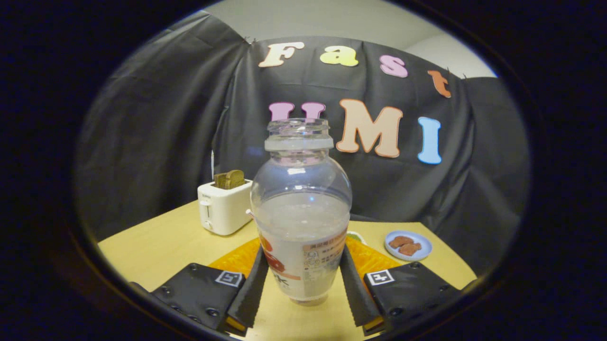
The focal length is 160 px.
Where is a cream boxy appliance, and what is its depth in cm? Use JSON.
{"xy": [224, 204], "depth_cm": 37.6}
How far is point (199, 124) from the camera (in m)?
0.670
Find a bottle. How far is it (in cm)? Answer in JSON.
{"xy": [300, 188], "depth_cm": 8.2}
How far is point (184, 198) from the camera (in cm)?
66.3
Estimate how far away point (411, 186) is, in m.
0.665
